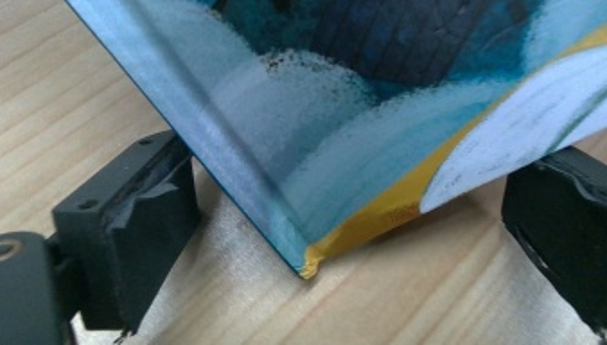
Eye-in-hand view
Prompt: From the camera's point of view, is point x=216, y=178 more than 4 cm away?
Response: Yes

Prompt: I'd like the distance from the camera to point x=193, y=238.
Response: Point x=193, y=238 sits about 10.0 cm away.

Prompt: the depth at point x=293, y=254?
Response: Close to 9.2 cm.

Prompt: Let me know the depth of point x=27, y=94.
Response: 11.4 cm from the camera.

